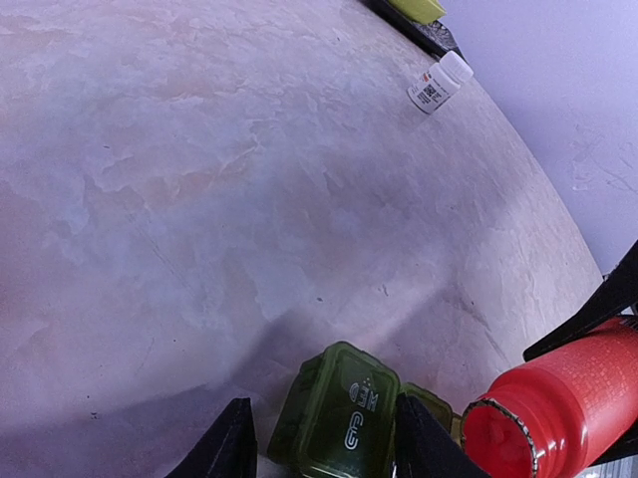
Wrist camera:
Q1. After flipping this image so left swaps with right, is the small white plastic bottle at (451, 74) on the right or left?
A1. Left

Q2. Would taping a card over the right half of the image leave the orange bottle at (550, 415) mostly uncovered?
A2. No

Q3. Which is safer from a crop that removes the bottom part of the photo, the small white plastic bottle at (451, 74) or the orange bottle at (550, 415)?
A3. The small white plastic bottle

